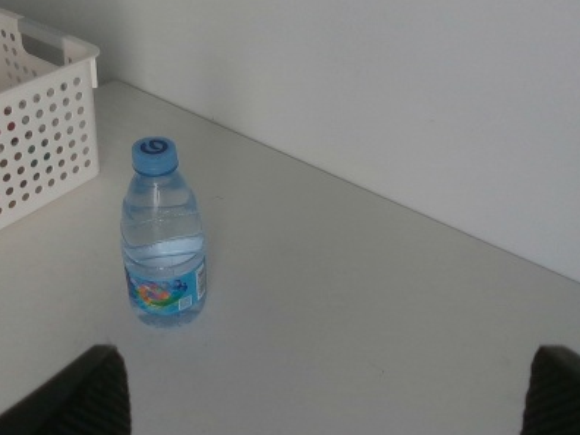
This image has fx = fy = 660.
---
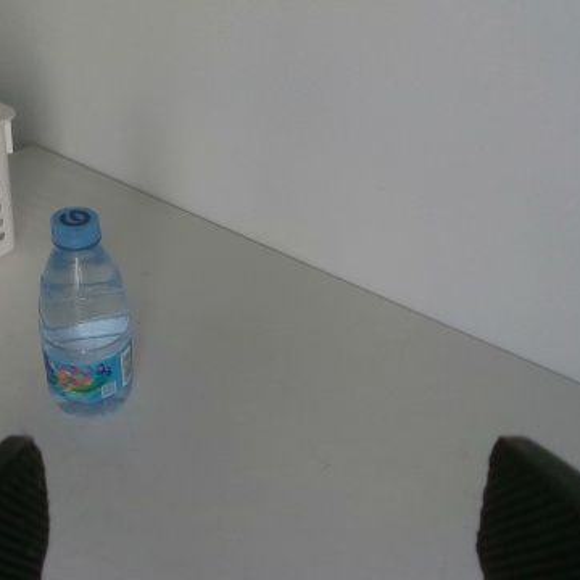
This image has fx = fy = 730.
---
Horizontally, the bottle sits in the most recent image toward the left.
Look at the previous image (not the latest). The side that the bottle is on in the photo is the left.
